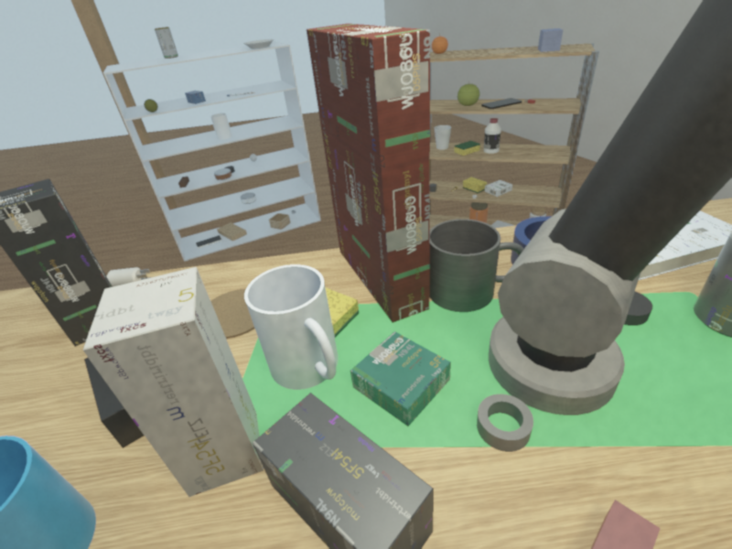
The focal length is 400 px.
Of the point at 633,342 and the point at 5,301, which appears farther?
the point at 5,301

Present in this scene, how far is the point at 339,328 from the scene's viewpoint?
0.507 m

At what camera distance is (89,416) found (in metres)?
0.441

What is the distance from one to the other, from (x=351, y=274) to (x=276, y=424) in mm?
314

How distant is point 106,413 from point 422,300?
36.2cm

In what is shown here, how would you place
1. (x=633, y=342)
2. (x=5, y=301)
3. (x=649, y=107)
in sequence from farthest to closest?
(x=5, y=301)
(x=633, y=342)
(x=649, y=107)

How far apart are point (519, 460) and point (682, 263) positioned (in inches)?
15.68

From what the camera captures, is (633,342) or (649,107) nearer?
(649,107)

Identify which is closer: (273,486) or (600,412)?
(273,486)

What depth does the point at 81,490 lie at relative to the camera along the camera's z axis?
1.223 ft

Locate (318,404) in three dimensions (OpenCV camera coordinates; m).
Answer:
(-0.040, 0.111, 0.341)

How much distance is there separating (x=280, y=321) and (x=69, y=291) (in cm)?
31.6

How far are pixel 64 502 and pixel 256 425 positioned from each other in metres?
0.156

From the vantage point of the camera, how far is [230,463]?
350mm

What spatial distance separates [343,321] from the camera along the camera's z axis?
510mm

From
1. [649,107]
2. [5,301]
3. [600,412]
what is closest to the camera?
[649,107]

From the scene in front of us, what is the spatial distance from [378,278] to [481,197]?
1.298 metres

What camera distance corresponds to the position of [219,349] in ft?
1.037

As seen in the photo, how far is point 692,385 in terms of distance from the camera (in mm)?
404

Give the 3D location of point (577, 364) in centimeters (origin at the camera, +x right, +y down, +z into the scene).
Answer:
(20.3, 8.6, 38.4)

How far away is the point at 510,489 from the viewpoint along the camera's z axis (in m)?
0.340

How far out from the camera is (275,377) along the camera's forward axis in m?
0.447

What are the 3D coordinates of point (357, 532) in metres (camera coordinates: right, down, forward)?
(-0.006, 0.167, 0.259)
